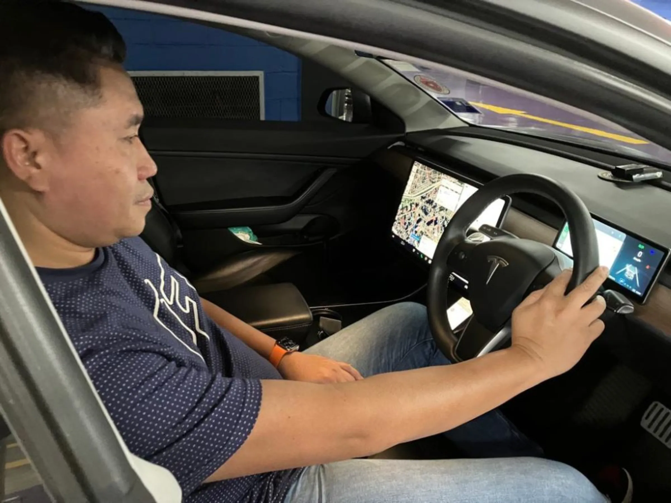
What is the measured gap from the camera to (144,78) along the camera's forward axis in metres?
3.16

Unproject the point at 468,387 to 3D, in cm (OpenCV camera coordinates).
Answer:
(20, 21, 87)

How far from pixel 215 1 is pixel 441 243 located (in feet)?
2.77

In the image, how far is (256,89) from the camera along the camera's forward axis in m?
3.48

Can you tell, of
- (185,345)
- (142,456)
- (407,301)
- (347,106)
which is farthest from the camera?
(347,106)

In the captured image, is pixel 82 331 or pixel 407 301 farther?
pixel 407 301

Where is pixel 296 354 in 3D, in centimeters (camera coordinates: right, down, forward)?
(-9, 23, 129)

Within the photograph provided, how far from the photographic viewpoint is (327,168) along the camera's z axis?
2.24 metres

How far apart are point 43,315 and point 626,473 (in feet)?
4.48

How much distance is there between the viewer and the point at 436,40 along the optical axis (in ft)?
1.69

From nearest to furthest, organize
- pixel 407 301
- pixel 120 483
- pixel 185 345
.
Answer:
pixel 120 483, pixel 185 345, pixel 407 301

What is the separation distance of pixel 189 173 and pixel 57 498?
171 cm

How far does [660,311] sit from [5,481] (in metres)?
1.08

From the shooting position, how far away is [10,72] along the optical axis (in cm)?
67

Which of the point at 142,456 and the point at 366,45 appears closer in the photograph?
the point at 366,45

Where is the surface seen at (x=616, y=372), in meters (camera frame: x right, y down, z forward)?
(0.71, 0.31, 1.45)

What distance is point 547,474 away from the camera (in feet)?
3.38

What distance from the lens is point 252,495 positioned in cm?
94

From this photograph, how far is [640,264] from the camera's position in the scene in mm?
1110

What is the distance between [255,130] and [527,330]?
1.51m

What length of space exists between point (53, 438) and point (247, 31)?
1032 millimetres

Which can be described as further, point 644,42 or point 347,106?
point 347,106

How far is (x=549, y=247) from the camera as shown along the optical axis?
3.68 feet
